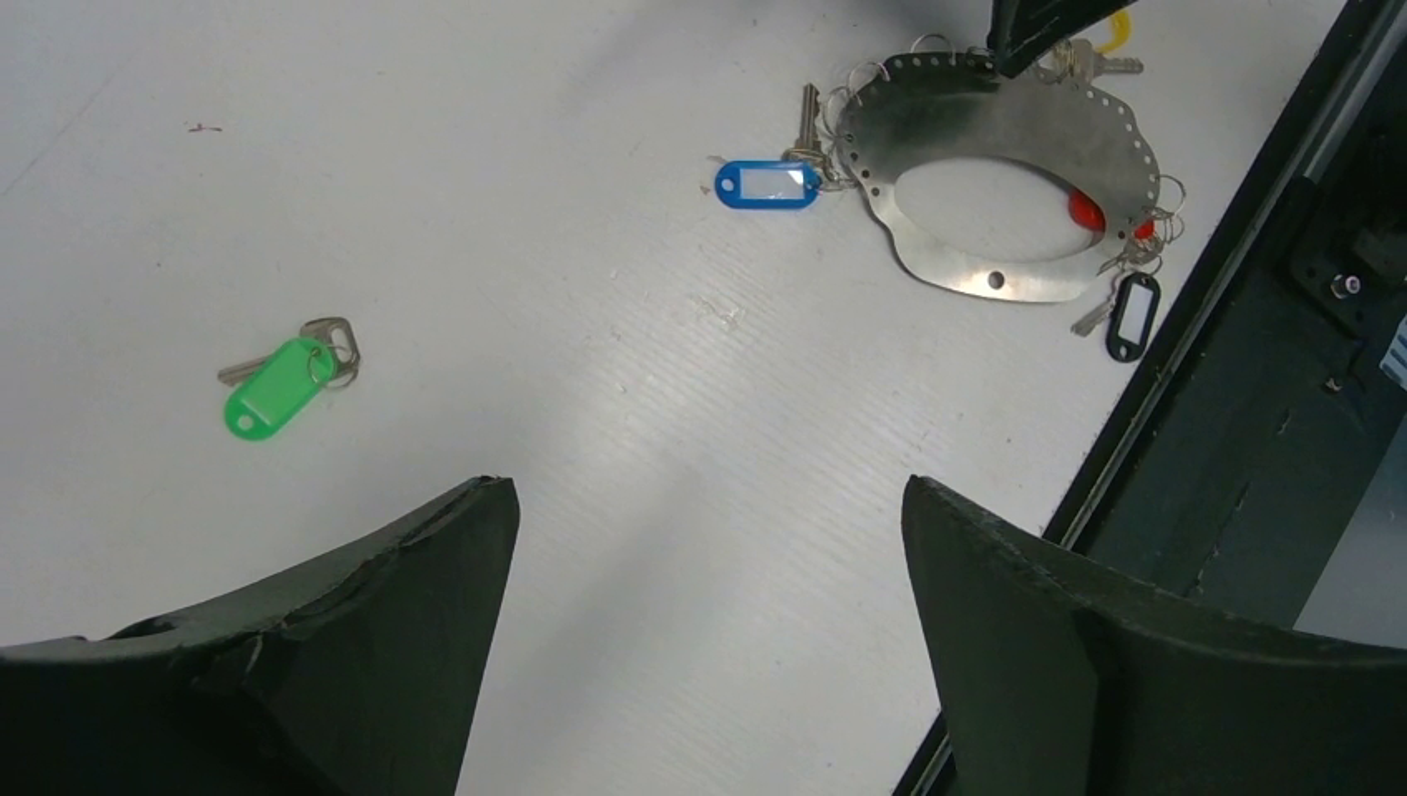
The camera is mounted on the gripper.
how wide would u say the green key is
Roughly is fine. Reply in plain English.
Something like 2 centimeters.

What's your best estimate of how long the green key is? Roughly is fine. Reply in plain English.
Roughly 5 centimeters.

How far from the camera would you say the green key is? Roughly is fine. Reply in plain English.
28 centimeters.

